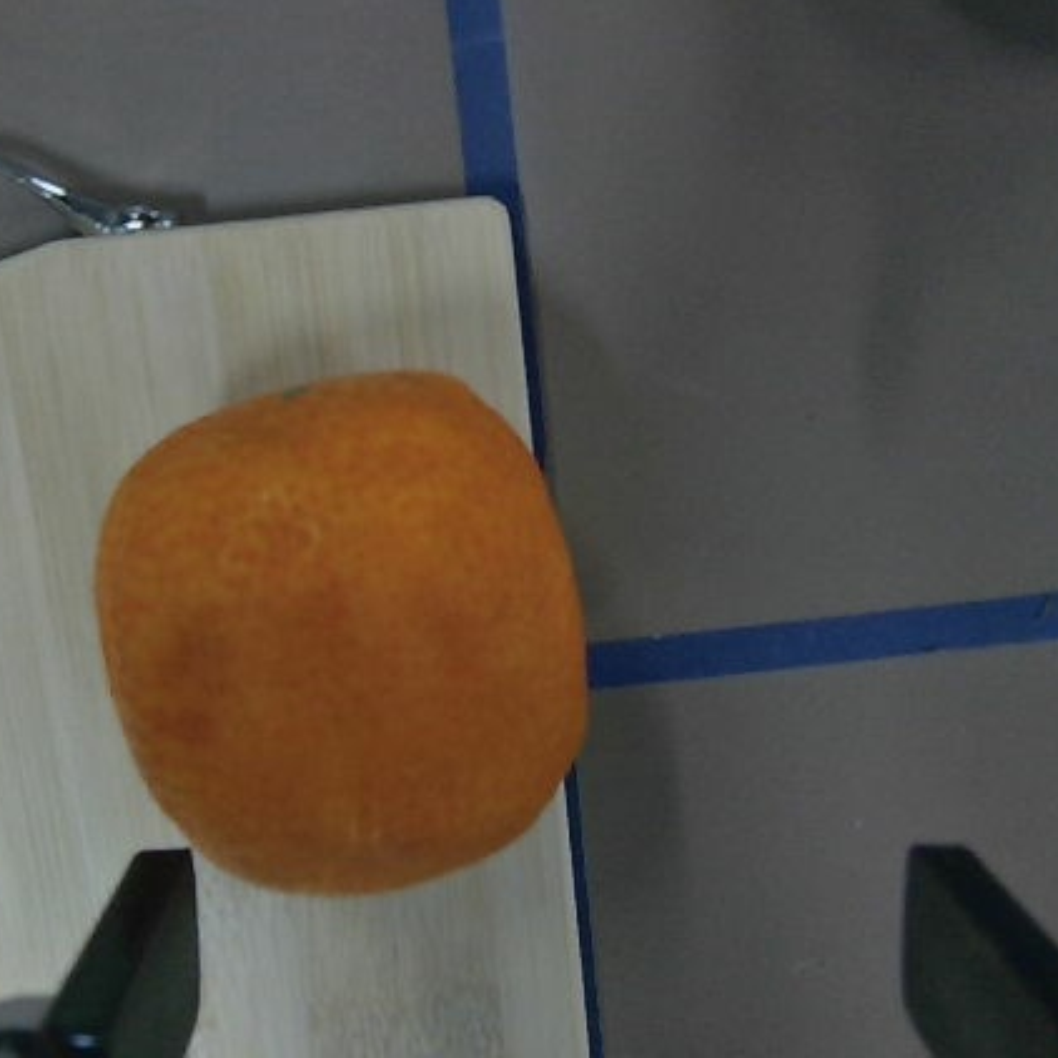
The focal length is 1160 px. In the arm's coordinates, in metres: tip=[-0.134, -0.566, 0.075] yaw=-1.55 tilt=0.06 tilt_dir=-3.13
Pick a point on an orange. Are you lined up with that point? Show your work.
Orange: at (342, 630)
Spot straight below the gripper: (515, 685)
Error right in the picture ≈ -0.025 m
Error up in the picture ≈ 0.038 m
Picture right, in the arm's axes = (cos(yaw), sin(yaw)) = (cos(-1.55), sin(-1.55)) = (0.021, -1.000)
Picture up, in the arm's axes = (-sin(yaw), cos(yaw)) = (1.000, 0.021)
Move = error right × picture right + error up × picture up = -0.025 × (0.021, -1.000) + 0.038 × (1.000, 0.021) = (0.037, 0.026) m
Target = tip + move = (-0.134, -0.566) + (0.037, 0.026) = (-0.097, -0.540) m
Distance to move = √(0.037² + 0.026²) = 0.045 m
Lined up (within 0.02 m)? 0.045 ≥ 0.02, so no
